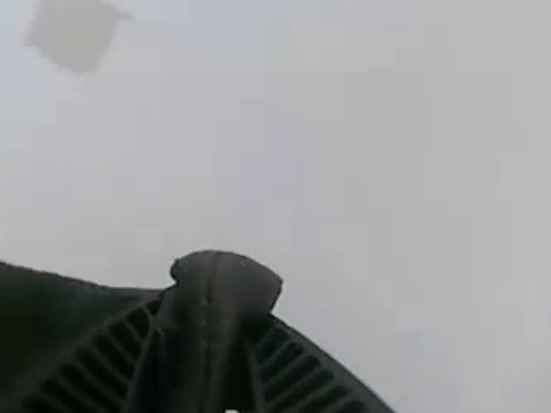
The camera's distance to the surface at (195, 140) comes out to 52.3 cm.
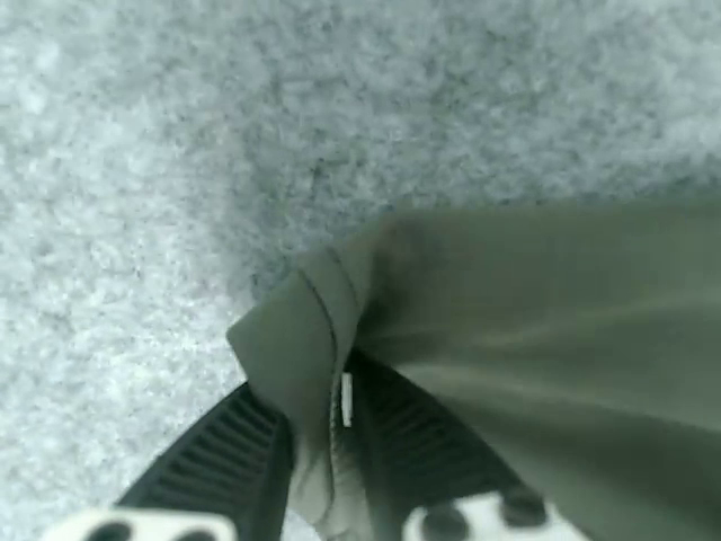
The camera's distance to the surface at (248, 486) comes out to 8.4 cm.
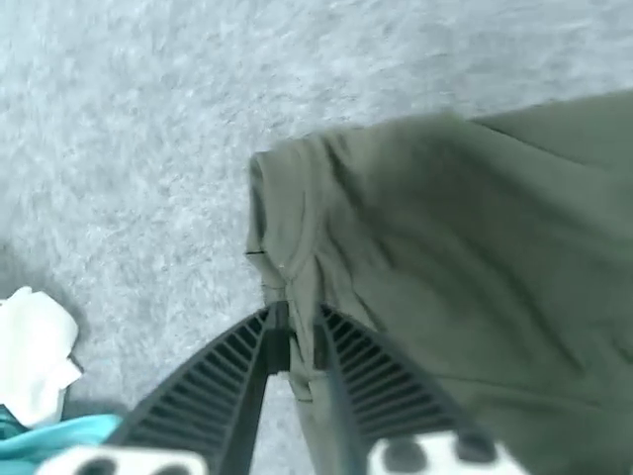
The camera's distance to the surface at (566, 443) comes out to 19.5 cm.
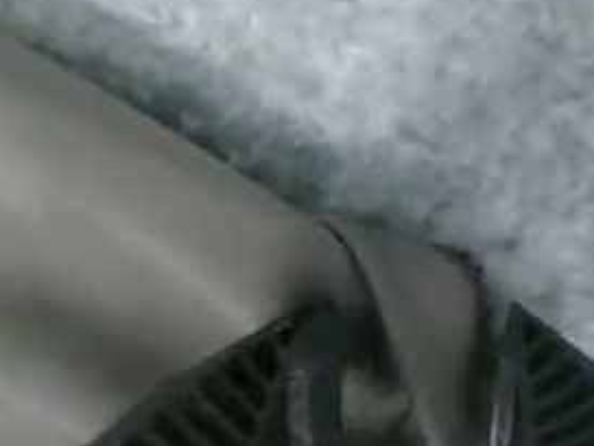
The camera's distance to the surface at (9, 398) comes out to 14.0 cm.
